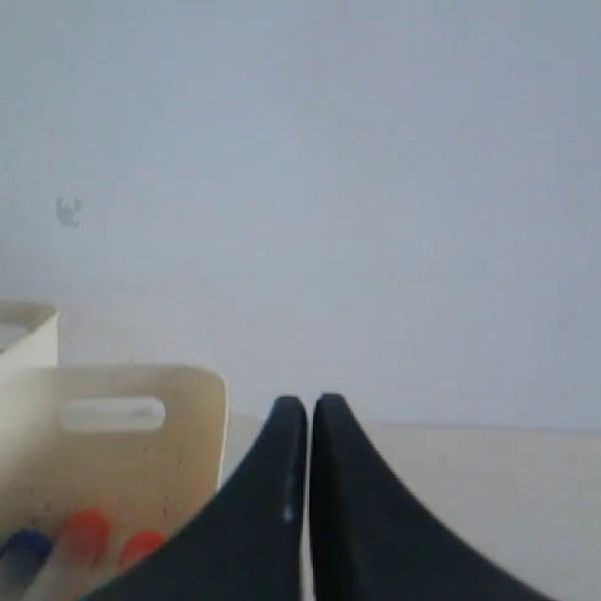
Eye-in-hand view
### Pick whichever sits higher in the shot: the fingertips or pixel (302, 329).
pixel (302, 329)

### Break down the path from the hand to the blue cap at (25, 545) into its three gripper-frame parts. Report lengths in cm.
left by 20.9cm, down by 27.6cm and forward by 26.1cm

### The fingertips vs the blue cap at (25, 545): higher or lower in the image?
higher

